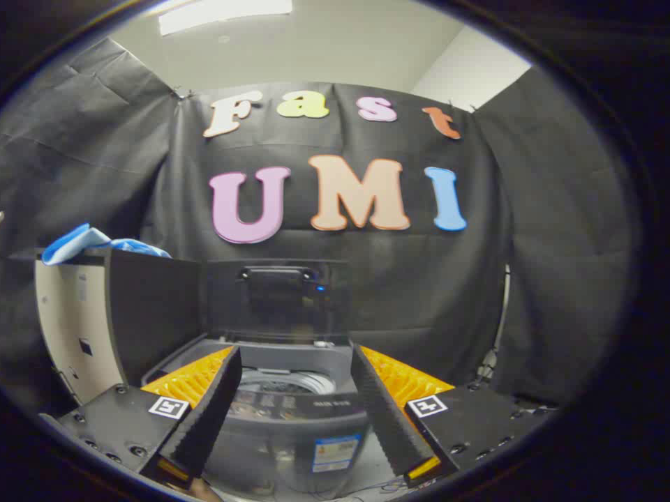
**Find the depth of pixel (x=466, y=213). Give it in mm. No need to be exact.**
799

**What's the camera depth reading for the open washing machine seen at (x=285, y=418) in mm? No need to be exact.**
215

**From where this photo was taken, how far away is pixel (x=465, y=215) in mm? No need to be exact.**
797

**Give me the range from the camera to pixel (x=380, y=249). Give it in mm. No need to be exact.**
736

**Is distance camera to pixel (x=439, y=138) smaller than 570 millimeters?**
No

